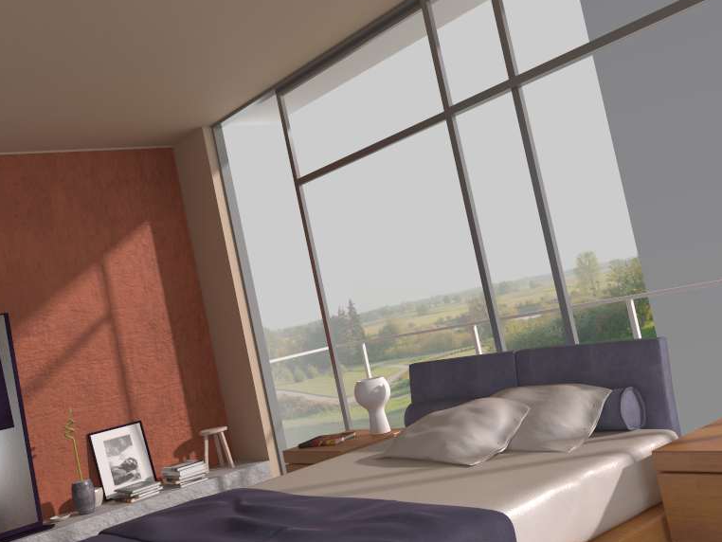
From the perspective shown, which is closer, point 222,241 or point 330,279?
point 222,241

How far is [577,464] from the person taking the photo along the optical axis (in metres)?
3.28

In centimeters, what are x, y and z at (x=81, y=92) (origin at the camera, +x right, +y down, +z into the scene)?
(-188, -121, 562)

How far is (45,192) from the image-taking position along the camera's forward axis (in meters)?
6.81

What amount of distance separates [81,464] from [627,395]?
4.56m

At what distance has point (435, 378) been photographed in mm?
4856

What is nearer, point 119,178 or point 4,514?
point 4,514

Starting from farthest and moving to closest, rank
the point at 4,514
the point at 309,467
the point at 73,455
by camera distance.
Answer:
the point at 73,455 → the point at 4,514 → the point at 309,467

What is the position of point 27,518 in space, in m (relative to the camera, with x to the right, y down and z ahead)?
(-2.35, 1.74, 5.84)

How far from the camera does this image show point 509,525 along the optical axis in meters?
2.81

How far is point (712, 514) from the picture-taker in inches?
123

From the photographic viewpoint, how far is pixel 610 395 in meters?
3.75

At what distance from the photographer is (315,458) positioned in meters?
5.03

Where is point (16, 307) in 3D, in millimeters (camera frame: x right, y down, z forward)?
(-2695, 286, 6505)

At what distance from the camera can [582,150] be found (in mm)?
24127

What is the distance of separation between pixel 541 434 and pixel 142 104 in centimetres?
397

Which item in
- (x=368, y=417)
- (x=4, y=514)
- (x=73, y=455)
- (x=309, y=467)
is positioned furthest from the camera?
(x=368, y=417)

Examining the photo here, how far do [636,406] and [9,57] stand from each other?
384cm

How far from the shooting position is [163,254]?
24.1 ft

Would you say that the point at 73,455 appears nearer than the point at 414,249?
Yes

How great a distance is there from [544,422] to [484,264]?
4.81ft

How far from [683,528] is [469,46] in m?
22.4

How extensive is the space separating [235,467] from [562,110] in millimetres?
19510
